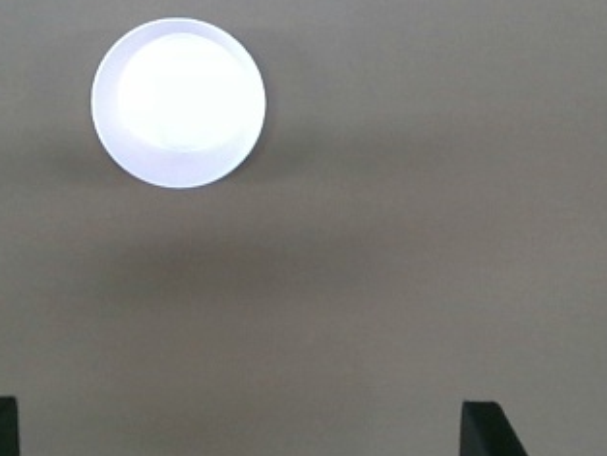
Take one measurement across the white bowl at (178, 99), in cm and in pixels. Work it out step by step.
True span ≈ 11.9 cm
Edge pixels: (117, 42), (239, 164)
Span in pixels = √((239 − 117)² + (164 − 42)²) = 173 px
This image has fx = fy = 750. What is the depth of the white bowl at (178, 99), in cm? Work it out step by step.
Depth = focal length × true span / span in pixels = 750 × 11.9 / 173 = 51.6 cm
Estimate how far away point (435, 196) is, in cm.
59.3
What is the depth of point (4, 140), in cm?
55.7
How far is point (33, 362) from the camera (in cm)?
58.9
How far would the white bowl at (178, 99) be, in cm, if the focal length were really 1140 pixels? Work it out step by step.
Depth = focal length × true span / span in pixels = 1140 × 11.9 / 173 = 78.4 cm
